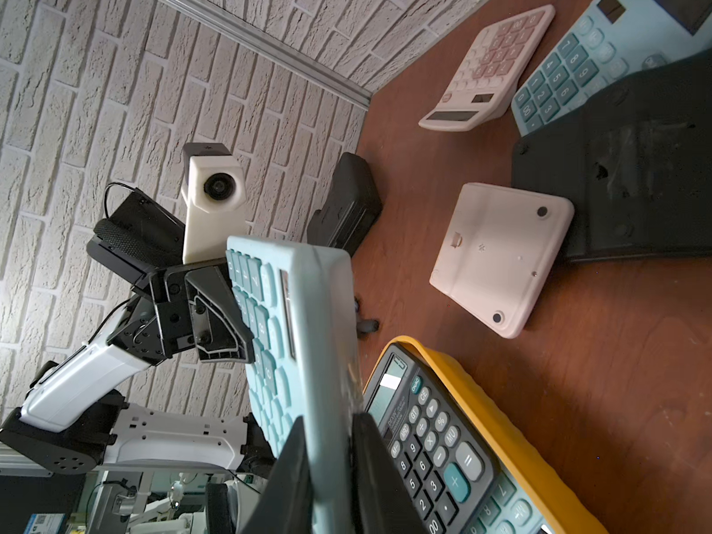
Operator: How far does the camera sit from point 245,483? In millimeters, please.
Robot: Close to 520 mm.
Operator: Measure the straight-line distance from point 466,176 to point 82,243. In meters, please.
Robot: That's roughly 0.790 m.
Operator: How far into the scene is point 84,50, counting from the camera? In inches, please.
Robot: The depth is 23.3 in.
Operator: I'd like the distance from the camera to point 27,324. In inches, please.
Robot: 23.6 in or so.
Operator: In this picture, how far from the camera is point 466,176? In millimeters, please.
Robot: Roughly 398 mm from the viewpoint.
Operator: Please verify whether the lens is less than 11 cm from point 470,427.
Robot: No
